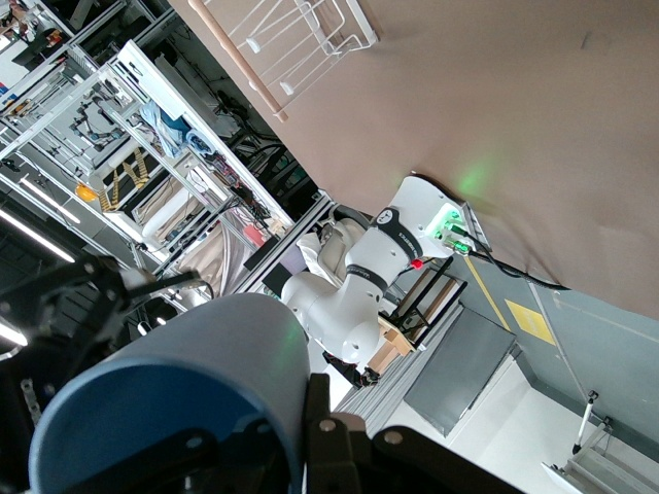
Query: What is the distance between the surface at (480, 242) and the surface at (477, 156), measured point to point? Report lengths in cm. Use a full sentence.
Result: The estimated distance from the surface at (477, 156) to the surface at (480, 242) is 28.3 cm.
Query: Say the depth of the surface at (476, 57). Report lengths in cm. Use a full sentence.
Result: The camera is separated from the surface at (476, 57) by 51.0 cm.
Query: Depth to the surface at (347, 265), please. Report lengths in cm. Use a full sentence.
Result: The distance from the camera to the surface at (347, 265) is 92.7 cm.
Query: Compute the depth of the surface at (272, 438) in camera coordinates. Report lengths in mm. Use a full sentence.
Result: The estimated depth of the surface at (272, 438) from the camera is 111 mm.
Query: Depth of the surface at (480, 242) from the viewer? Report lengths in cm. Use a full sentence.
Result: From the lens, the surface at (480, 242) is about 90.6 cm away.
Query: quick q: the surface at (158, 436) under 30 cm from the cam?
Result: Yes
